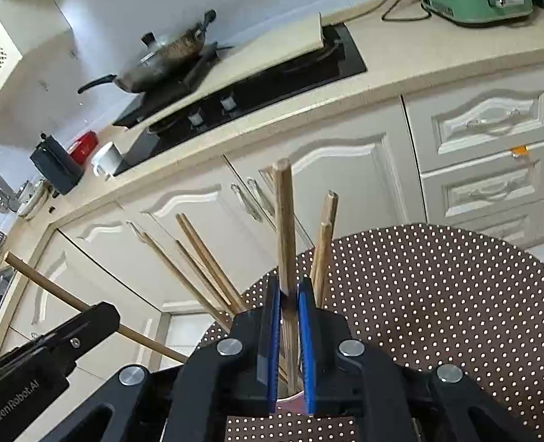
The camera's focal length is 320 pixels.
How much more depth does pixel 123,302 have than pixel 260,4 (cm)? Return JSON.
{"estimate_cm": 33.6}

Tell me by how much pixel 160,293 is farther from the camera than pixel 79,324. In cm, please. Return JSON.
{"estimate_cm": 112.9}

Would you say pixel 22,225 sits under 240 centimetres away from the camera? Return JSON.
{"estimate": true}

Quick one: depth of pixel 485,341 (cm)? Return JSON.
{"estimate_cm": 26.1}

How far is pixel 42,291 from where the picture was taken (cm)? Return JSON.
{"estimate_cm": 87.7}

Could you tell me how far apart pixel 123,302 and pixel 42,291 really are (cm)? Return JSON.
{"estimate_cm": 39.5}

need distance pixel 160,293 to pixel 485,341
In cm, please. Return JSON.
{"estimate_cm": 123.7}

